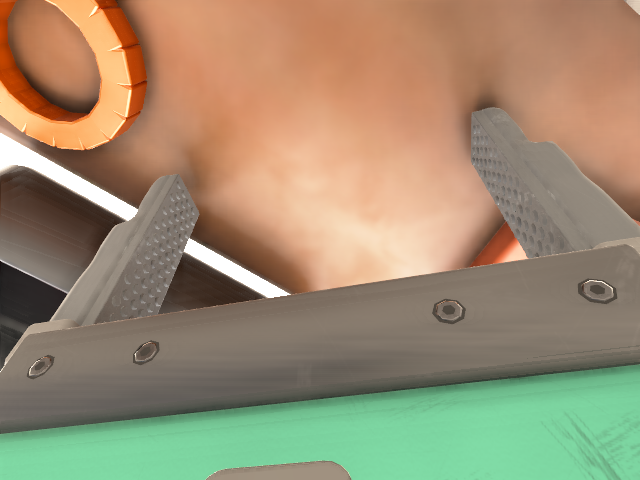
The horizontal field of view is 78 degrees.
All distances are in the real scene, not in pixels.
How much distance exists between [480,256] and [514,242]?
0.78 inches

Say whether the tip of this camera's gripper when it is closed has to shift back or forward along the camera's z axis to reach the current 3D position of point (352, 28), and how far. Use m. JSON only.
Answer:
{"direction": "back", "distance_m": 0.021}

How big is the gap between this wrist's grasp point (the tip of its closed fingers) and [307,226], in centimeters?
3.3

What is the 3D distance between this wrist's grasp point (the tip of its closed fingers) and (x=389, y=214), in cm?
3.7

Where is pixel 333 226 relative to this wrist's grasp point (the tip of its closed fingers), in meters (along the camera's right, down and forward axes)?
(0.005, 0.022, 0.022)

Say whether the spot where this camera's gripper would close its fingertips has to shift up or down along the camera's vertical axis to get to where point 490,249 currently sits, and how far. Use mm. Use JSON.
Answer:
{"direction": "down", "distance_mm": 32}

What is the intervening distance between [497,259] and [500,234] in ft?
0.036

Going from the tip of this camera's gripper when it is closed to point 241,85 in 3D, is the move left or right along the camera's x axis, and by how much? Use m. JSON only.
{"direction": "left", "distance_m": 0.030}

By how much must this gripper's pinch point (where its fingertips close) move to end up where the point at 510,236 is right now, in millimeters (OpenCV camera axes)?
(72, 27, 1)

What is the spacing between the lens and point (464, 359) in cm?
5.3

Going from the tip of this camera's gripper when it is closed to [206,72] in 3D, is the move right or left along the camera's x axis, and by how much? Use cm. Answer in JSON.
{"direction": "left", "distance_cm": 4.2}

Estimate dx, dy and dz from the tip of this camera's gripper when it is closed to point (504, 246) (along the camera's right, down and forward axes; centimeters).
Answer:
(7.1, 3.0, 0.2)

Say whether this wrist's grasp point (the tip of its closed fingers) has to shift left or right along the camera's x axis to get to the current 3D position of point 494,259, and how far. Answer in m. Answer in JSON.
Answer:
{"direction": "right", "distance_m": 0.068}

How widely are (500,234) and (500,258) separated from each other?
11mm

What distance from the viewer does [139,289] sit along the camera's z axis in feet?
0.377

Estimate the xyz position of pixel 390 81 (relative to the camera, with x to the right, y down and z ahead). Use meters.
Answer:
(0.025, -0.055, 0.137)

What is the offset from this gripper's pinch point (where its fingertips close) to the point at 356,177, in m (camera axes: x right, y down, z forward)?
(0.014, 0.003, 0.008)

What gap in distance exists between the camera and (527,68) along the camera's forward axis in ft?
0.424

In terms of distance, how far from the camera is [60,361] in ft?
0.229

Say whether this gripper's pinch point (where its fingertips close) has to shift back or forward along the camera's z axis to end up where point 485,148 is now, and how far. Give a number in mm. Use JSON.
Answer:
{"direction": "back", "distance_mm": 25}
